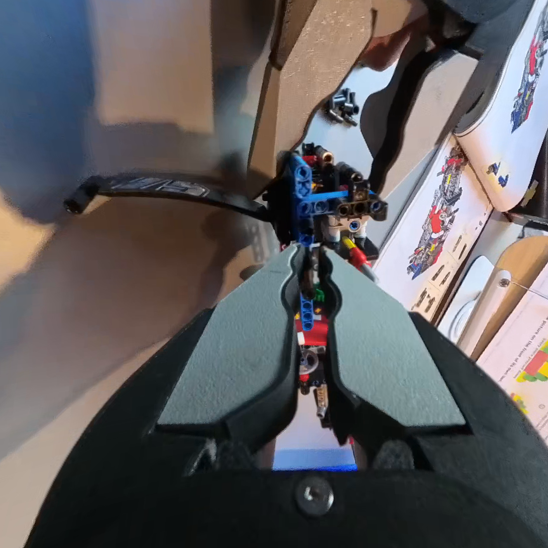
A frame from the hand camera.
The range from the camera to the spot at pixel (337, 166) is 16 cm.
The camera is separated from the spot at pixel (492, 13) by 12 cm.
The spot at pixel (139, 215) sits 20 cm from the camera.
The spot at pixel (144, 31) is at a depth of 17 cm.
